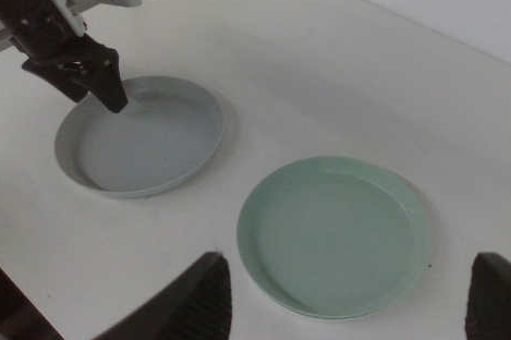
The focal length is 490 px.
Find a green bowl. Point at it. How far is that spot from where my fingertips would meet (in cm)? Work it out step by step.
Where the fingertips would meet: pixel (349, 289), depth ≈ 11.9 cm
Green bowl: pixel (332, 234), depth ≈ 48.8 cm
Ahead = object depth - fingertip depth = 48.8 - 11.9 = 36.9 cm
Right of the fingertips ≈ 0.6 cm
Down from the fingertips ≈ 4.6 cm
Distance = sqrt(ahead^2 + right^2 + down^2) = sqrt(36.9^2 + 0.6^2 + 4.6^2) = 37.2 cm
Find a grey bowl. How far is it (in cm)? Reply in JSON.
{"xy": [147, 136], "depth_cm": 57.6}
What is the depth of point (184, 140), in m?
0.572
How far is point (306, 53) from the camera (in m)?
0.684
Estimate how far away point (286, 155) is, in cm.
56.0
